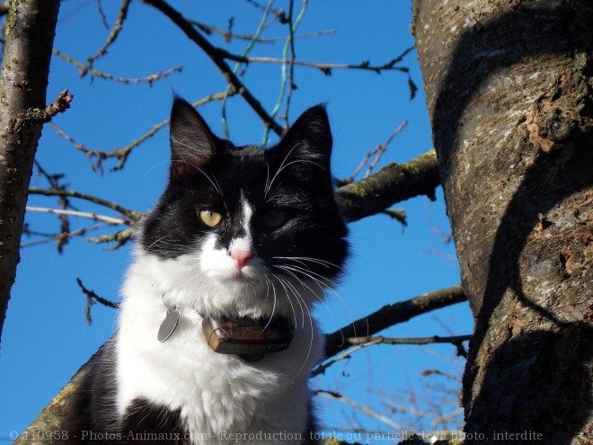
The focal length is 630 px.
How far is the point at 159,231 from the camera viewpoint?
2.09m

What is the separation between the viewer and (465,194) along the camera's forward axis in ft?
7.35

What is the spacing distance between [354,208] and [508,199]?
124cm

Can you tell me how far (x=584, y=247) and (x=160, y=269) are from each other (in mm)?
1294

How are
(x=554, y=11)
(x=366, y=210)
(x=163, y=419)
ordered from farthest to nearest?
1. (x=366, y=210)
2. (x=554, y=11)
3. (x=163, y=419)

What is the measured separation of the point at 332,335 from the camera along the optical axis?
10.4 feet

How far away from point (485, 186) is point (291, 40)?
1.49 metres

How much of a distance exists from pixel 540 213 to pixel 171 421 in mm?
1282

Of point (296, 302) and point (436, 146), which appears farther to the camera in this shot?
point (436, 146)

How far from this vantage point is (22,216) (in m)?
1.48

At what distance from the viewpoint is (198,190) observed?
2.08 meters

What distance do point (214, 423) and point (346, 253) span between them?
2.45 ft

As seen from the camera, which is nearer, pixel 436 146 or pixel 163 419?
pixel 163 419

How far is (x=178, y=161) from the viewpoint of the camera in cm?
214

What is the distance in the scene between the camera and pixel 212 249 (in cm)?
191

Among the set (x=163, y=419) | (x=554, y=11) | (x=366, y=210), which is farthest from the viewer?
(x=366, y=210)

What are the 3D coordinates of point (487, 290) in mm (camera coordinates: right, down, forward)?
(605, 216, 2004)

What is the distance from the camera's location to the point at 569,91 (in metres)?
2.13

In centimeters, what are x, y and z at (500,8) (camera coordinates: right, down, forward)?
(78, -81, 241)

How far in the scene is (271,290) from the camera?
1990 mm

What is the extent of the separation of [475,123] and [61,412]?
1.83m

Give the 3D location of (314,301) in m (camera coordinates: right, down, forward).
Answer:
(0.06, 0.27, 2.19)

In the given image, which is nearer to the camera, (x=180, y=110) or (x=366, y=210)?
(x=180, y=110)
